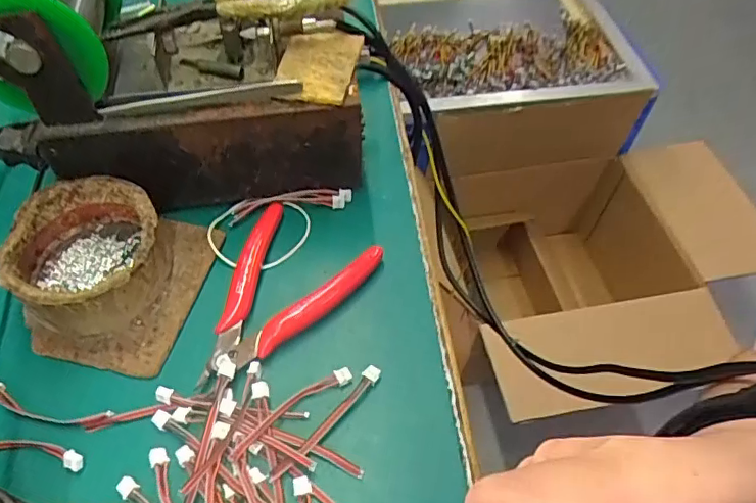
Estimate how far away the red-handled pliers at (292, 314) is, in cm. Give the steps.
Opposite edges: (290, 202), (199, 388)
Real size across the line of sight ≈ 11.4 cm
Apparent size = sqrt((290 - 199)^2 + (388 - 202)^2) = 207 px
Focal length ≈ 570 px
Distance from the camera = focal length * real size / apparent size = 570 * 11.4 / 207 = 31.4 cm
